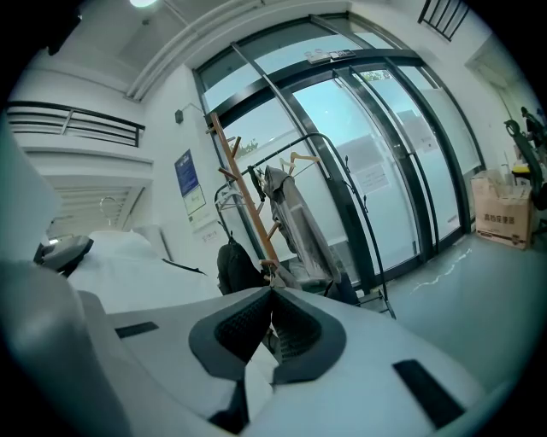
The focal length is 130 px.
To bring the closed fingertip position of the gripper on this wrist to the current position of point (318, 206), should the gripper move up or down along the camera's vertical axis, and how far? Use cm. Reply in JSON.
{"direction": "up", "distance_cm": 18.5}

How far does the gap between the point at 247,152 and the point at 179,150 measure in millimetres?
811

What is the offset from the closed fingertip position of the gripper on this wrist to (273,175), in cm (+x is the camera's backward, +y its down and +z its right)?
(-70.2, -34.9, 0.3)

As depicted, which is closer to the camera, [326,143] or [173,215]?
[326,143]

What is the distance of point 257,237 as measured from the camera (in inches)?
54.17

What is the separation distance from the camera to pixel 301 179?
1.19 m

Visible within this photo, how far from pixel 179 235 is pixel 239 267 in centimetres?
95.9

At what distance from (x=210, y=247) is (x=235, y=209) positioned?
18.10 inches

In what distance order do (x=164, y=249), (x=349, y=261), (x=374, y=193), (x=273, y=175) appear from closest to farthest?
(x=273, y=175)
(x=374, y=193)
(x=349, y=261)
(x=164, y=249)

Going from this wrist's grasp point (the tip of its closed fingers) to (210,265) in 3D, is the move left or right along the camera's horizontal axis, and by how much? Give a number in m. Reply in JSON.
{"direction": "left", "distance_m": 0.644}

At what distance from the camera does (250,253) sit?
1.24 metres

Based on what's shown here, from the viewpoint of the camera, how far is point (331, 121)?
105.3 cm

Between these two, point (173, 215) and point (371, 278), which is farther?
point (173, 215)

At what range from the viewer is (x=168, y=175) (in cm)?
126.4

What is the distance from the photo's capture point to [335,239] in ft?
3.80

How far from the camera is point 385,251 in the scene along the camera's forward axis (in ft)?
3.33

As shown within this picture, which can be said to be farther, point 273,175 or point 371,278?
point 371,278

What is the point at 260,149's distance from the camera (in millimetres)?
1321

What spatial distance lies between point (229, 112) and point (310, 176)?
1308mm

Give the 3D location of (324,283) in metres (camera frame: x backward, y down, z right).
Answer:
(-1.288, 0.694, 0.558)

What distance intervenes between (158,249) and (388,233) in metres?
2.59

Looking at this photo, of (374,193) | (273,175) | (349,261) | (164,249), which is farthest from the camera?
(164,249)

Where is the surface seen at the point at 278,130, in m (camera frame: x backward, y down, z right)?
(-1.246, -1.000, 0.049)

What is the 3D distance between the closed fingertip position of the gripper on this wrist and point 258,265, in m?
1.24

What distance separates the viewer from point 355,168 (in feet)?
3.44

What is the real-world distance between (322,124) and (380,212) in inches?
40.80

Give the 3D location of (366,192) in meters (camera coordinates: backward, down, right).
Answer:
(-1.038, -0.266, 0.861)
